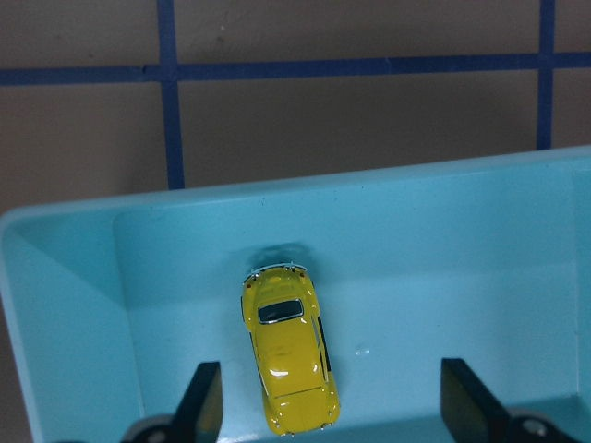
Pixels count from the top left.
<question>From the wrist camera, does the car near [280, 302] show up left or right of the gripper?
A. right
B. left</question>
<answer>B</answer>
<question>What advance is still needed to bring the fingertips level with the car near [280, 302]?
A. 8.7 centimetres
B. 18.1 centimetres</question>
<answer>A</answer>
